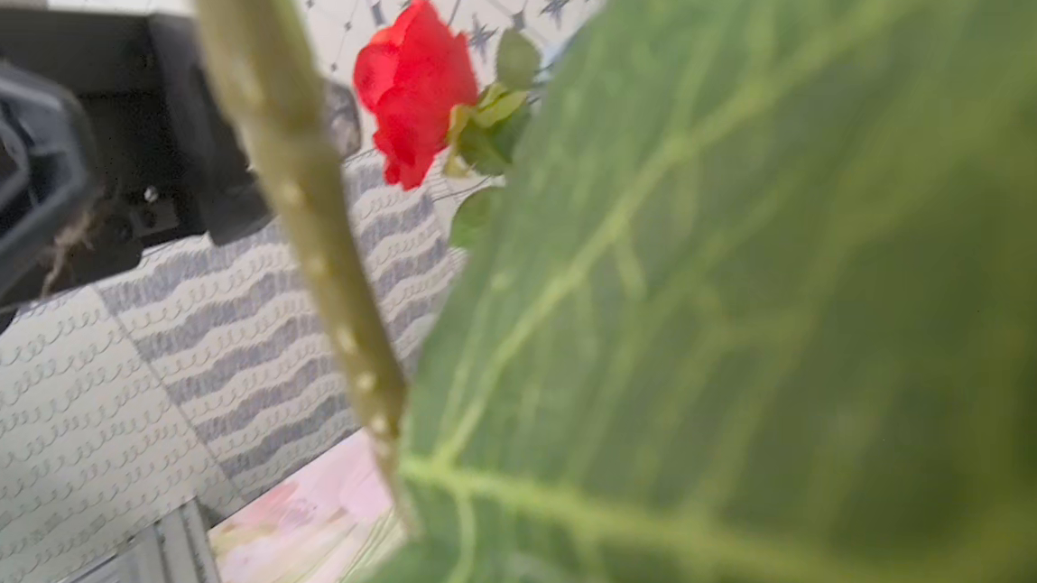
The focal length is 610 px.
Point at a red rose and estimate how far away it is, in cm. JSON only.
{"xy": [413, 61], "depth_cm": 28.9}
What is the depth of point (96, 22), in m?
0.171
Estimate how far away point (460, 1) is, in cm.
67.3
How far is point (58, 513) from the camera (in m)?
0.628
